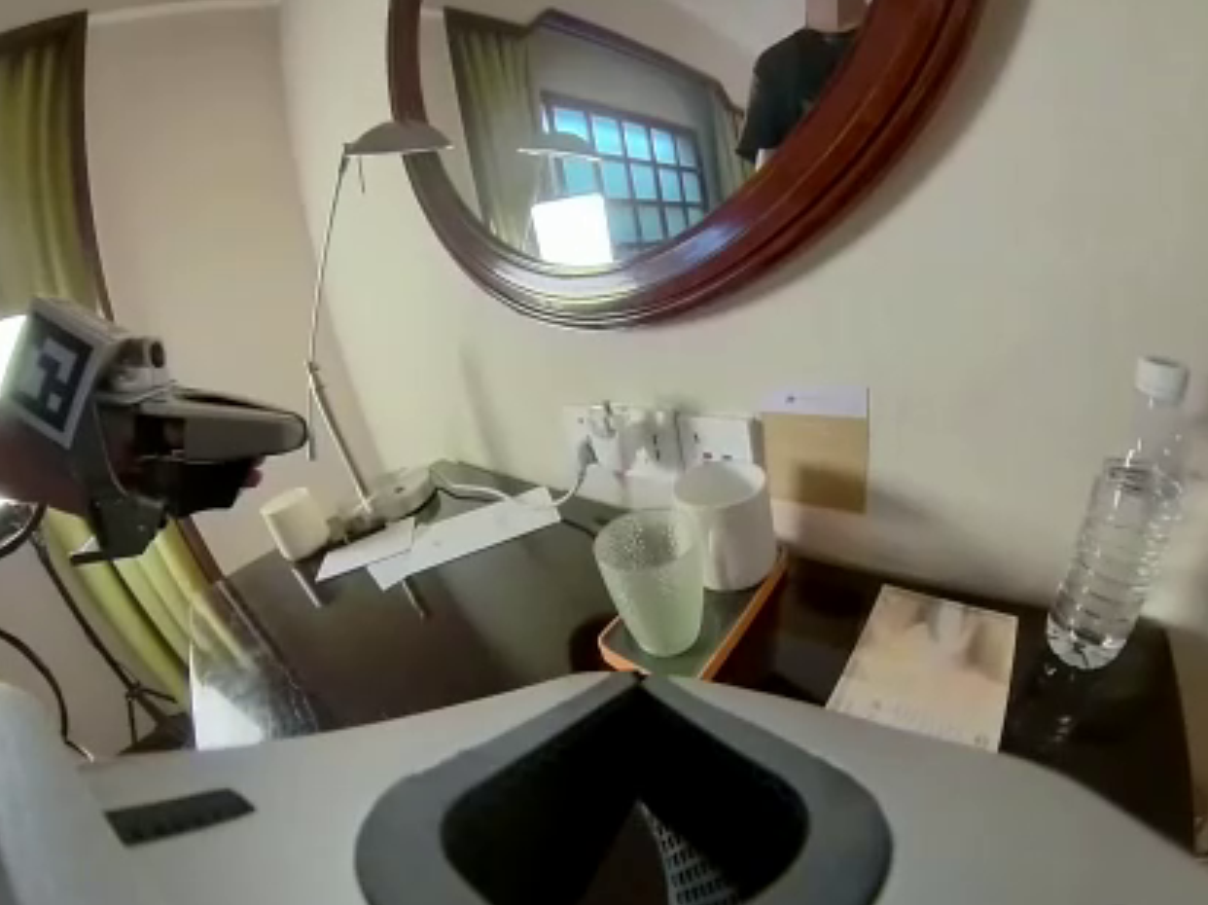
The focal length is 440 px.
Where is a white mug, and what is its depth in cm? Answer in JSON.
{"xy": [725, 518], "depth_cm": 33.8}
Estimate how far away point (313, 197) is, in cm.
95.4
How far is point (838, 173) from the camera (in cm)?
26.3
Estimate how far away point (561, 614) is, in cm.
41.3
